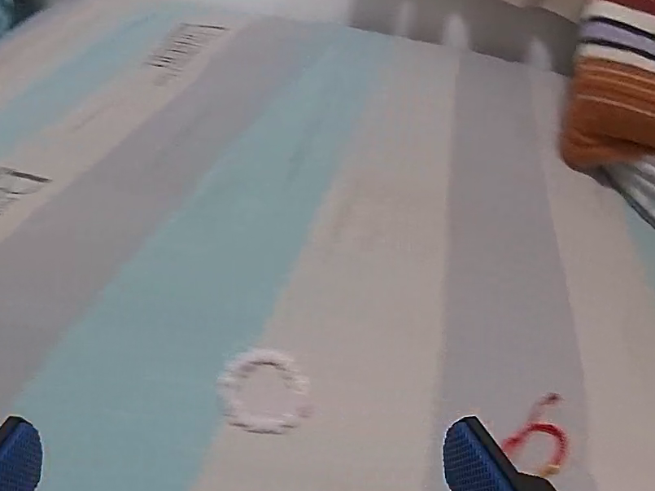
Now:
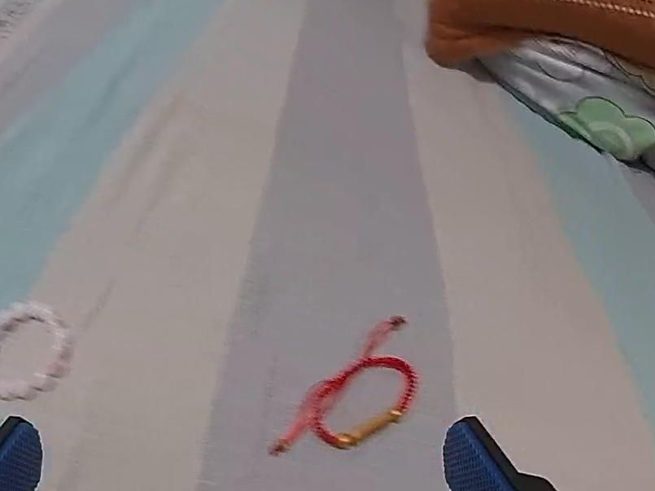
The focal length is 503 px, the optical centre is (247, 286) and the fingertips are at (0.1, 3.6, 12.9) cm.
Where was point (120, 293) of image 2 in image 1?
[344, 351]
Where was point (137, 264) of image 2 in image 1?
[355, 326]
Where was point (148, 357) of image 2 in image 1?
[374, 409]
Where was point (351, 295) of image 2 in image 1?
[519, 371]
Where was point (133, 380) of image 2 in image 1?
[365, 427]
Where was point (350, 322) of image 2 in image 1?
[519, 395]
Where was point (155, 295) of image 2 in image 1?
[374, 357]
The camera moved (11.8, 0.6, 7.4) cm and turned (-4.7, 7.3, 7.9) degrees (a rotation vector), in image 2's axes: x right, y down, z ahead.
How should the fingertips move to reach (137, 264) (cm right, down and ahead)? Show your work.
Match in image 1: (355, 326)
Lens distortion: small
Corrected for the turn = (355, 326) rotated by (4.7, -7.3, -7.9) degrees = (291, 274)
Parallax in x = 291 - 137 = 154 px
Pixels from centre = 291 - 247 = 44 px
Depth = (focal length * move right - pixels from centre * move ahead) / parallax = (503 * 11.8 - 44 * 7.4) / 154 = (5935.4 - 325.6) / 154 = 5609.8 / 154 = 36.4 cm
Right of the camera ≈ -8.1 cm
Down from the camera ≈ -1.7 cm
Offset = (right, down, depth) - fingertips = (-8.1, -1.7, 36.4) - (0.1, 3.6, 12.9) = (-8.2, -5.3, 23.5) cm
Between the fingers? no
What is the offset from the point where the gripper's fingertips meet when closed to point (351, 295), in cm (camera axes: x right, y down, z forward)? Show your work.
Match in image 1: (519, 371)
Lens distortion: too large to triangulate
Depth by eye ≈ 34.0 cm
Right of the camera = (x - centre x) * depth / focal length = (351 - 247) * 34.0 / 503 = 7.0 cm
Down from the camera = (y - centre y) * depth / focal length = (295 - 286) * 34.0 / 503 = 0.6 cm
Offset = (right, down, depth) - fingertips = (7.0, 0.6, 34.0) - (0.1, 3.6, 12.9) = (6.9, -3.0, 21.1) cm
Between the fingers? no
